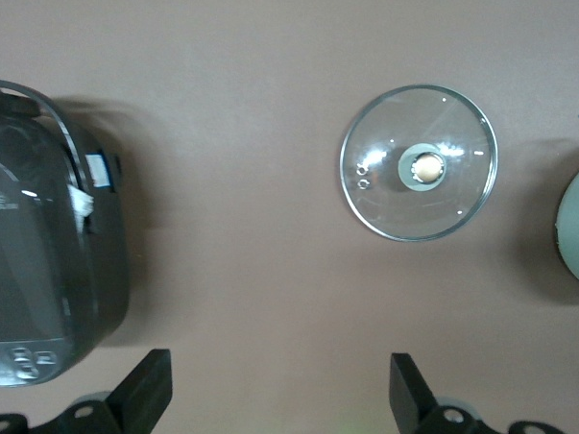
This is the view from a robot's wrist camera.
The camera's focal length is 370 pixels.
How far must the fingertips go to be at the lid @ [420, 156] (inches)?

That's about 17.1 inches.

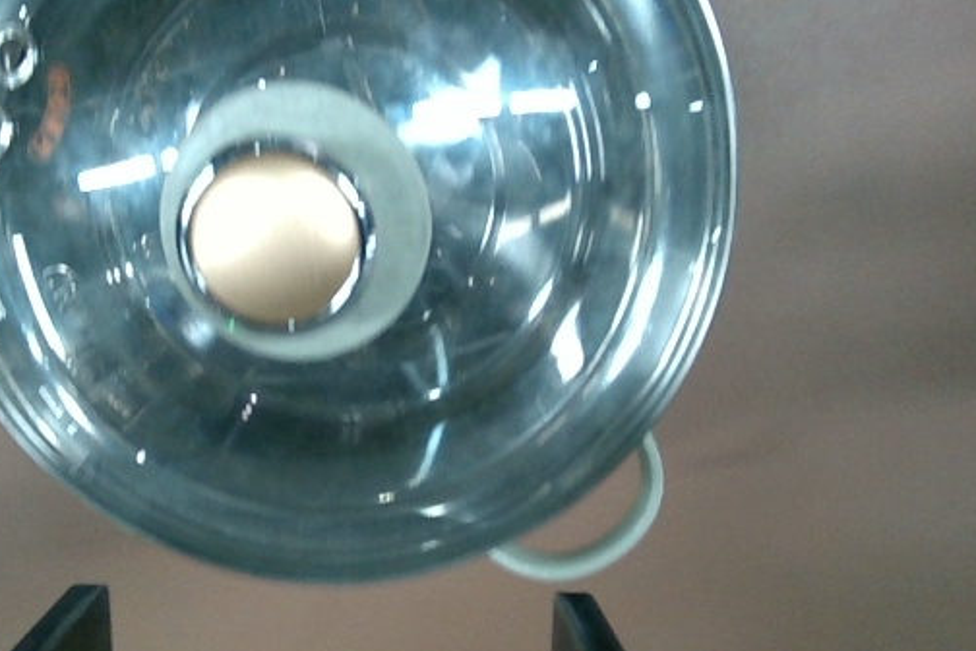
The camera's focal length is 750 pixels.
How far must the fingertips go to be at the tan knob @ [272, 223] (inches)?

That's about 3.5 inches.

